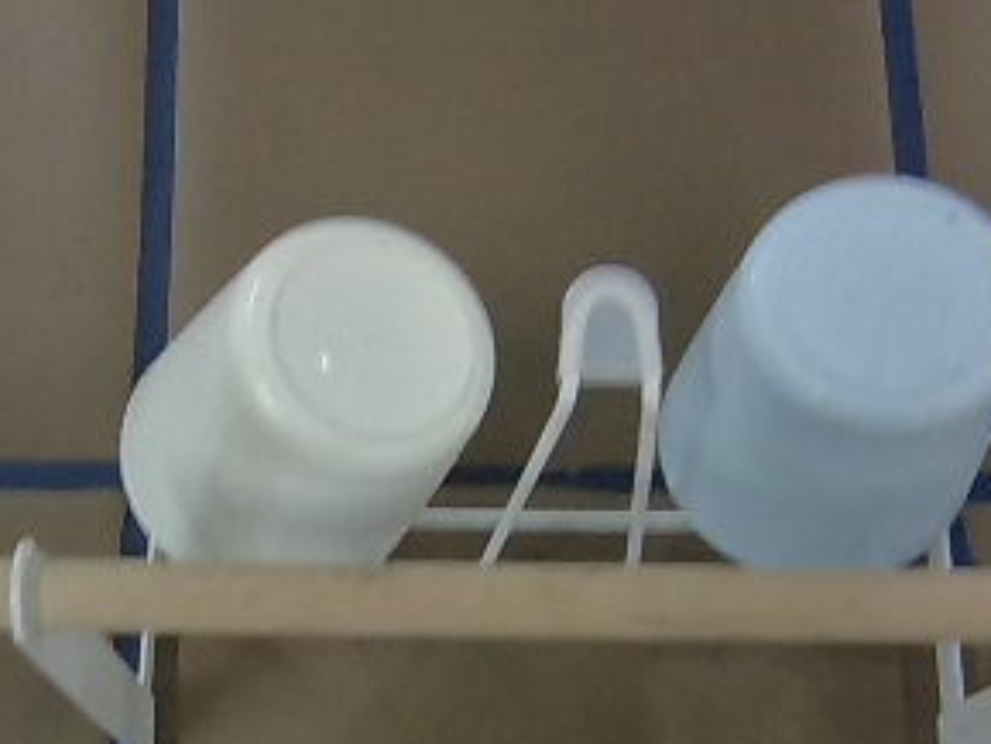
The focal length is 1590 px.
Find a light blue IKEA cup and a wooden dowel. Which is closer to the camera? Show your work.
Light blue IKEA cup: pixel (838, 375), depth: about 33.4 cm
Wooden dowel: pixel (591, 601), depth: about 28.3 cm
Compare the depths: 28.3 < 33.4
Closer to the camera: wooden dowel
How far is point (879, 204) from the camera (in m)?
0.339
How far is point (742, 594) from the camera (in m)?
0.285
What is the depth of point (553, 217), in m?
0.497
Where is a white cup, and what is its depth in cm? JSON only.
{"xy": [306, 396], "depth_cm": 31.2}
